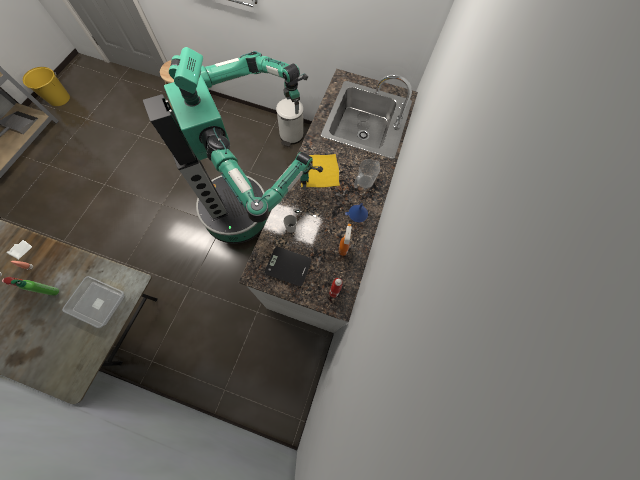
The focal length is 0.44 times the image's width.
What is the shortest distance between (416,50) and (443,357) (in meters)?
2.348

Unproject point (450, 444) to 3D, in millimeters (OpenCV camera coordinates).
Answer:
(125, 196, 281)

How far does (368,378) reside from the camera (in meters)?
0.696

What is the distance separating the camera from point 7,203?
2647 millimetres

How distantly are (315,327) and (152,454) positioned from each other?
1.313 m

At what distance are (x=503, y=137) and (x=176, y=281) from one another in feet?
8.429

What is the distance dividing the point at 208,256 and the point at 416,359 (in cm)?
238.7

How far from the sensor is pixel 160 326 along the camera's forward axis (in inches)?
91.73

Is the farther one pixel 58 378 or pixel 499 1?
pixel 58 378

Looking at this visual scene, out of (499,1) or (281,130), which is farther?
(281,130)

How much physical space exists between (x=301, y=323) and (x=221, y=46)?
8.257 ft

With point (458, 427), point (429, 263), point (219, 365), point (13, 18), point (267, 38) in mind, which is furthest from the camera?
point (13, 18)

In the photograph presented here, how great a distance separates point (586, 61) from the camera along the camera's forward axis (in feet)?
0.894

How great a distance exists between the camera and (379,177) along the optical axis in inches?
72.57

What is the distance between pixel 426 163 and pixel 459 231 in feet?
1.662

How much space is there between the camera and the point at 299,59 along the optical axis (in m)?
2.468

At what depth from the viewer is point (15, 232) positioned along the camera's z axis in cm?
176.8

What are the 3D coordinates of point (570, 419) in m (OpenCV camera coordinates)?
(0.147, 0.105, 0.172)

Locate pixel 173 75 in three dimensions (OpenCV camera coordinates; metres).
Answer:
(-0.649, -0.729, 1.301)

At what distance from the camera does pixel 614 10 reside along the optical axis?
0.845 ft

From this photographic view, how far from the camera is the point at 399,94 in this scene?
2101 millimetres

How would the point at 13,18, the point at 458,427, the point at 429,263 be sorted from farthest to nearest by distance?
the point at 13,18 → the point at 429,263 → the point at 458,427

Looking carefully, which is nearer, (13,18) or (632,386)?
(632,386)
